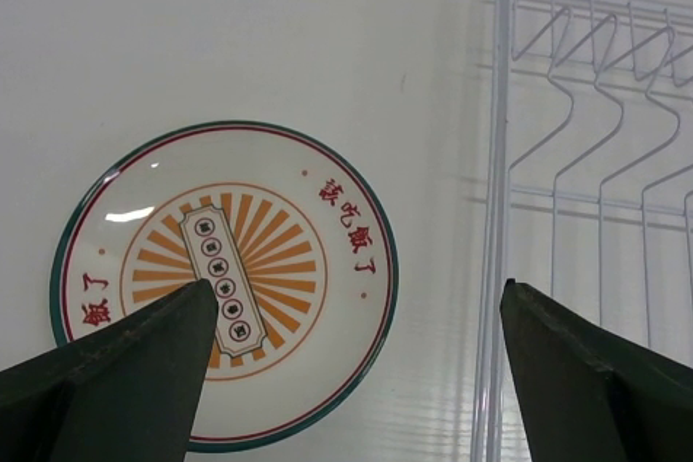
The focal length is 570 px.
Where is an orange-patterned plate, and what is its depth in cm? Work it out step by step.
Position in the image: (254, 209)
Edges: (104, 175), (361, 376)
Apparent span = sqrt((361 - 104)**2 + (376 - 175)**2) = 326 px
Real span ~ 20.1 cm
Distance from the camera = focal length * real span / apparent span = 570 * 20.1 / 326 = 35.1 cm
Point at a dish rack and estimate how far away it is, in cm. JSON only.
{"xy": [682, 223], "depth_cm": 40.1}
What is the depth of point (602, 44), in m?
0.46
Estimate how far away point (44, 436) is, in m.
0.08
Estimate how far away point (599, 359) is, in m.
0.09
